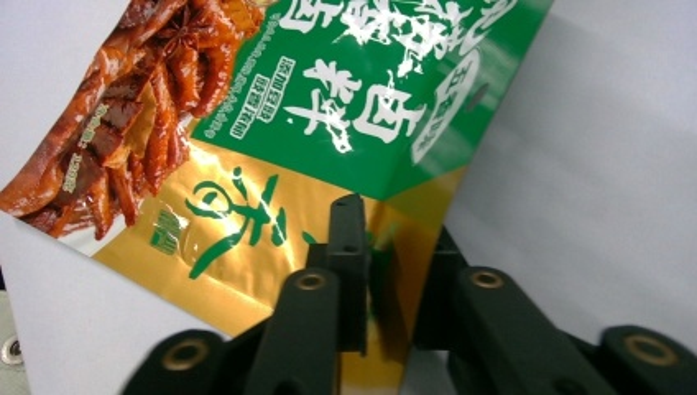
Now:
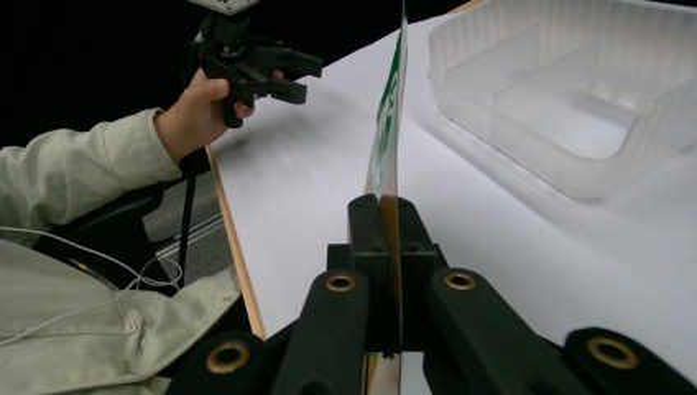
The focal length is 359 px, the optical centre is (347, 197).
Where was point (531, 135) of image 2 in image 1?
out of view
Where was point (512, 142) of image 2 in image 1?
out of view
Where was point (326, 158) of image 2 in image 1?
out of view
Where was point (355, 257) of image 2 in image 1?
on the gripper
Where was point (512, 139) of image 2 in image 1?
out of view
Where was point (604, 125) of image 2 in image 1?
out of view
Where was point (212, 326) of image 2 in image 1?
out of view
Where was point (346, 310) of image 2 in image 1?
on the gripper
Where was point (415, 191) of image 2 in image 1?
out of view
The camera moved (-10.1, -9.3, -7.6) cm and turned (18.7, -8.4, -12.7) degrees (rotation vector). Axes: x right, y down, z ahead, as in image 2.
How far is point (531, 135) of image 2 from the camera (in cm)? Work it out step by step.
Match in image 1: out of view, so can't triangulate
Depth by eye ~ 29.4 cm
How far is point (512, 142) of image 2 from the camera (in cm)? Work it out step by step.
Match in image 1: out of view, so can't triangulate
Depth by eye ~ 32.7 cm
